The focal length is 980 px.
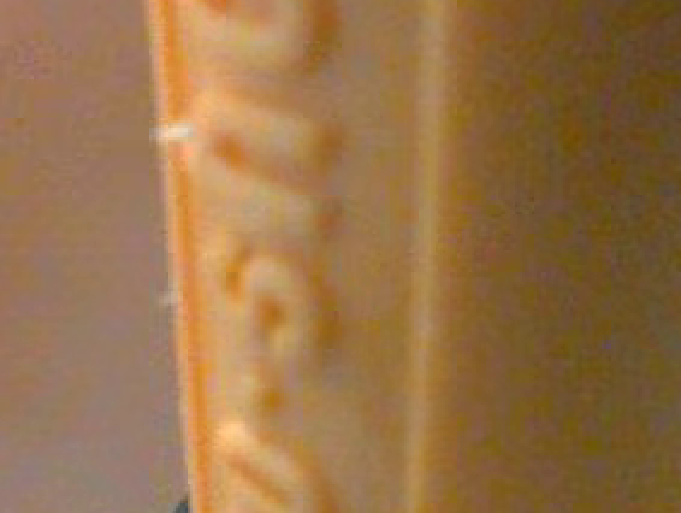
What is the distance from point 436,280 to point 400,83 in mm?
11

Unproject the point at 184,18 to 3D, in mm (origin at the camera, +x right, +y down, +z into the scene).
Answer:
(-9, -14, 58)

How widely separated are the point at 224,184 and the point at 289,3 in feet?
0.039

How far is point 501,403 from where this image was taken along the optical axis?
5.5 cm

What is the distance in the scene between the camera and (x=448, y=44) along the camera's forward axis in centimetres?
5.0

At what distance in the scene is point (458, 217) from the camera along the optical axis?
2.05 inches

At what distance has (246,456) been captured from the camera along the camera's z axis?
6.4cm

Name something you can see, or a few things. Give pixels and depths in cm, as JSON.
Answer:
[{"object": "orange broom handle", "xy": [496, 290], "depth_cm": 5.3}]

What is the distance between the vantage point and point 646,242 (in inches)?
1.98

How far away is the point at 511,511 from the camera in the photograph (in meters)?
0.056

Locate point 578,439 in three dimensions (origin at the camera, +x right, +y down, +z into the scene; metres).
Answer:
(0.013, 0.010, 0.054)

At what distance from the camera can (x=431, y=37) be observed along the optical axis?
5.0 centimetres

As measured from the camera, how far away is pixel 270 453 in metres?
0.062

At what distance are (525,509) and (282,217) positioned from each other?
2.2cm
